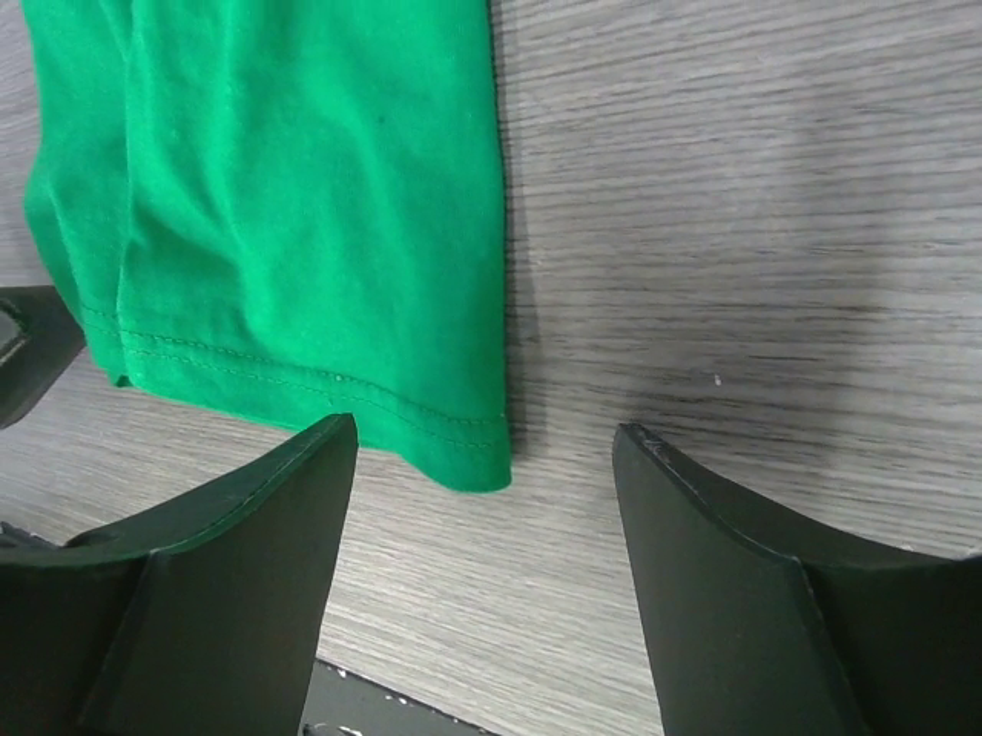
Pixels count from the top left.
how much further forward from the fingertips to the green cloth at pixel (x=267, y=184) Answer: 2.4 inches
is the green cloth more right than the gripper fingers
Reply YES or NO. Answer: NO
